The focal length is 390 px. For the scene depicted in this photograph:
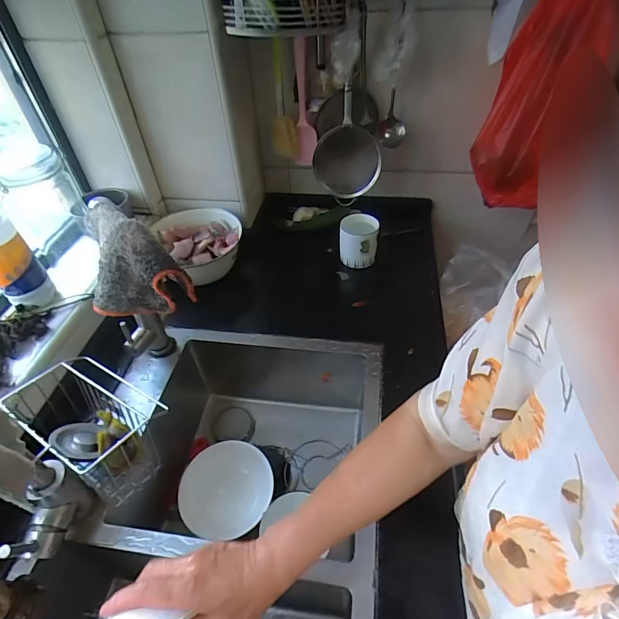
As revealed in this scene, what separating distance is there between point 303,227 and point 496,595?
757 mm

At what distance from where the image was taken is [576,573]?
24.7cm

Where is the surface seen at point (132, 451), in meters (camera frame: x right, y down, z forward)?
(-0.237, 0.189, 0.516)

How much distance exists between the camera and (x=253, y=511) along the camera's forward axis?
0.613 metres

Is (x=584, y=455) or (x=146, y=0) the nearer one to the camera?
(x=584, y=455)

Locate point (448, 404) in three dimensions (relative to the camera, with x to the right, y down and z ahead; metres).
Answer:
(0.130, 0.089, 0.362)

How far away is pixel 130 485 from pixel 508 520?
0.444 metres

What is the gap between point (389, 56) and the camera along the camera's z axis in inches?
27.48

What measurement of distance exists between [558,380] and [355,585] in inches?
13.47

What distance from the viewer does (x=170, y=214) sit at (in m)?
0.862

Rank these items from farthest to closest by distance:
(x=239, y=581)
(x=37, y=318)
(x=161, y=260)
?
(x=37, y=318), (x=161, y=260), (x=239, y=581)

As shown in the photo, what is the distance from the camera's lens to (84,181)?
779 millimetres

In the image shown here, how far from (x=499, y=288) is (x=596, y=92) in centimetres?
34.2

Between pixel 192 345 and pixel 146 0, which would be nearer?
pixel 146 0

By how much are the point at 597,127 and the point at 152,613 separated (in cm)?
89.2

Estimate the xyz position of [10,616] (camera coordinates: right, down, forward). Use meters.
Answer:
(-0.163, 0.167, 0.210)

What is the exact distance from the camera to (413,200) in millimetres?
938

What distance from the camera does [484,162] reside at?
67.4cm

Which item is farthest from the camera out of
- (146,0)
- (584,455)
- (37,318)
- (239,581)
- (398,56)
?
(398,56)

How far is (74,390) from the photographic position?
563mm

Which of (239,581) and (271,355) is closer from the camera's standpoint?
(239,581)

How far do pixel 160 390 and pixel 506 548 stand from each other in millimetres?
521

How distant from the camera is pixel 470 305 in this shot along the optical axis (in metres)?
0.750
